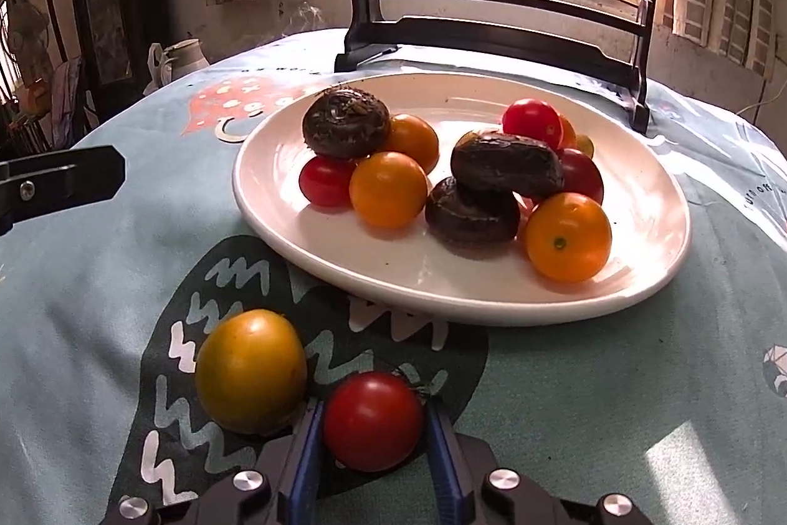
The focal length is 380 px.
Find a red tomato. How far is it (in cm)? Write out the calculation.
Pixel: (373, 422)
Endpoints: (323, 422), (423, 422)
Apparent size = 423 - 323 = 100 px
Actual size ≈ 3.0 cm
Distance from the camera = focal length · actual size / apparent size = 380 · 3.0 / 100 = 11.4 cm
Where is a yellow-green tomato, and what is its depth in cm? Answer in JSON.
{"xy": [252, 370], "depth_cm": 11.0}
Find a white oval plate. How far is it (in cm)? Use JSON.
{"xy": [643, 279], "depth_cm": 12.1}
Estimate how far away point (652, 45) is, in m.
0.604
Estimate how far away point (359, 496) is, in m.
0.112
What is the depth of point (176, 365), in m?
0.146
